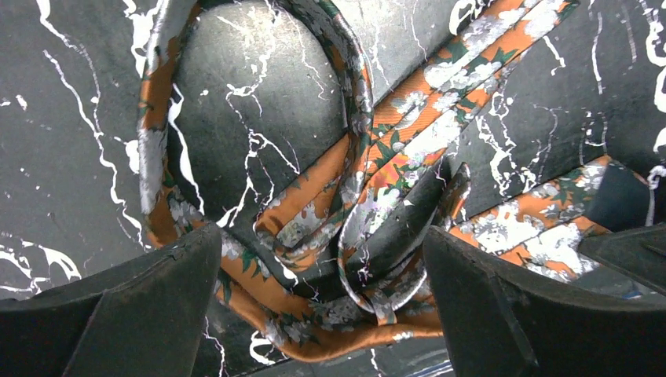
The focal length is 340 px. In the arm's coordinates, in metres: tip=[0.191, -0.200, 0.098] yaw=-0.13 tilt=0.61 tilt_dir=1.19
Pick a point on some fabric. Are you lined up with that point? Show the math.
Fabric: at (336, 212)
Spot straight below the gripper: (303, 186)
Offset right in the image ≈ 0.015 m
Offset up in the image ≈ -0.005 m
Image right, in the arm's axes = (cos(yaw), sin(yaw)) = (cos(-0.13), sin(-0.13)) = (0.992, -0.130)
Image up, in the arm's axes = (-sin(yaw), cos(yaw)) = (0.130, 0.992)
Move = offset right × image right + offset up × image up = 0.015 × (0.992, -0.130) + (-0.005) × (0.130, 0.992) = (0.014, -0.007) m
New position = tip + move = (0.191, -0.200) + (0.014, -0.007) = (0.205, -0.207) m
Distance to move = √(0.014² + (-0.007)²) = 0.016 m
Lined up (within 0.02 m)? 0.016 < 0.02, so yes
